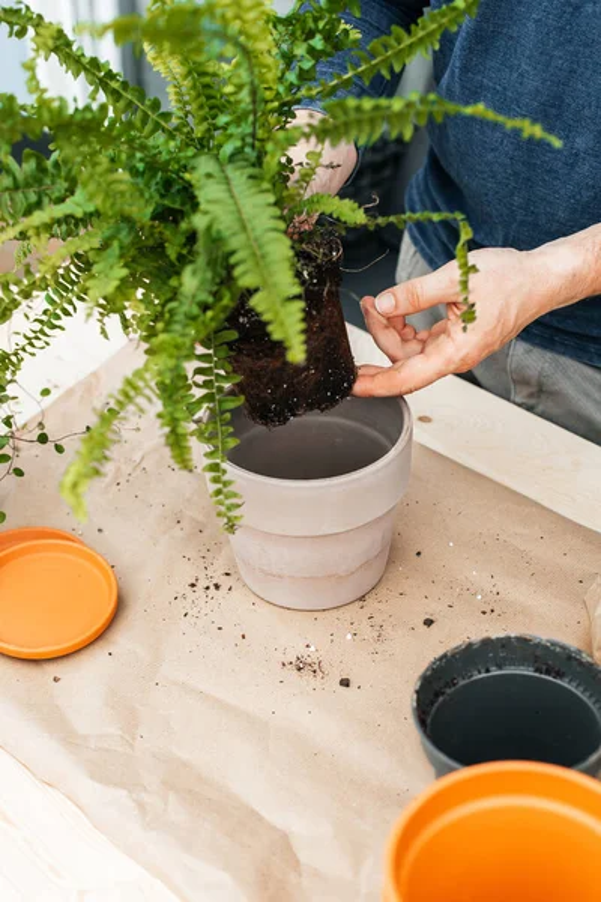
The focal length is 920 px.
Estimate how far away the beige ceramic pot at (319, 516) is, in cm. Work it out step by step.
Edge pixels: (344, 400), (343, 606)
Physical span ≈ 23.4 cm
Apparent span = sqrt((344 - 343)^2 + (606 - 400)^2) = 206 px
Distance from the camera = focal length * physical span / apparent span = 920 * 23.4 / 206 = 104.5 cm
